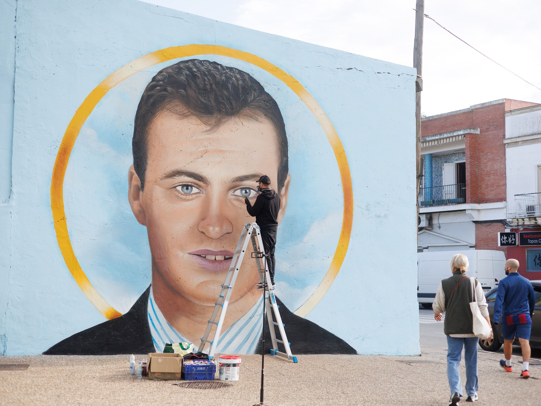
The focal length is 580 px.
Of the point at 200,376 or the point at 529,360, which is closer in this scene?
the point at 200,376

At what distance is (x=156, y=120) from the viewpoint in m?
8.57

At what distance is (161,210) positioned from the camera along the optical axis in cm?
848

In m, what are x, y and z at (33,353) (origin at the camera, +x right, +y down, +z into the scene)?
(-3.13, 1.99, 7.70)

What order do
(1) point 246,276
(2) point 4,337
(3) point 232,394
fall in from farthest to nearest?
(1) point 246,276 > (2) point 4,337 > (3) point 232,394

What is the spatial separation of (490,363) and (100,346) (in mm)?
6536

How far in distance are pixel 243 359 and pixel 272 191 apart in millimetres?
2498

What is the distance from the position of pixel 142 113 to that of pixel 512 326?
21.8 feet

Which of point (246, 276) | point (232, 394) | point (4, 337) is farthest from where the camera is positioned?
point (246, 276)

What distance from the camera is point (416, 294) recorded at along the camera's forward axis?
10106 millimetres

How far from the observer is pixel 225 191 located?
8773mm

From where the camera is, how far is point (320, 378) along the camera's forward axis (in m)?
7.53

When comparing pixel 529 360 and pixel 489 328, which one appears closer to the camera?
pixel 489 328

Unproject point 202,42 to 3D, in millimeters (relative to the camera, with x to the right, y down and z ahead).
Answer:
(-1045, -2470, 8937)

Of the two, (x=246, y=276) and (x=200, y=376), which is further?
(x=246, y=276)

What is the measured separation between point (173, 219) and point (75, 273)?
1555 millimetres

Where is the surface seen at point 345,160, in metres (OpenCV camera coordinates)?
(1.28, -0.72, 9.81)

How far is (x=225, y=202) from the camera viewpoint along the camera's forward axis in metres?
8.77

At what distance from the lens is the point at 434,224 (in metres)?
31.2

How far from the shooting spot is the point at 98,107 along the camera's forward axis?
27.0 ft

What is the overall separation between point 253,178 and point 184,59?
2083 millimetres

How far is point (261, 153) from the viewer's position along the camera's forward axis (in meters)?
9.15

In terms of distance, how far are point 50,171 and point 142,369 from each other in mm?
2974
